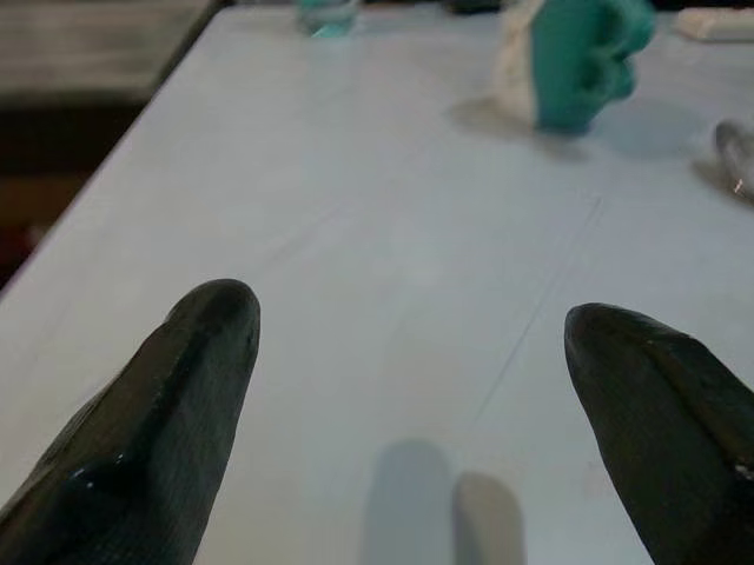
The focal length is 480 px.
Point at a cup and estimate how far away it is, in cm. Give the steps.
Location: (576, 58)
Edge pixels: (495, 67), (633, 67)
Size in the image = 633 - 495 = 138 px
Physical size ≈ 8.2 cm
Depth = focal length * physical size / size in the image = 480 * 8.2 / 138 = 28.5 cm
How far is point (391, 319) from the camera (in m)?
0.181
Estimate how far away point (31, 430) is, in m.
0.142
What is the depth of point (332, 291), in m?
0.192
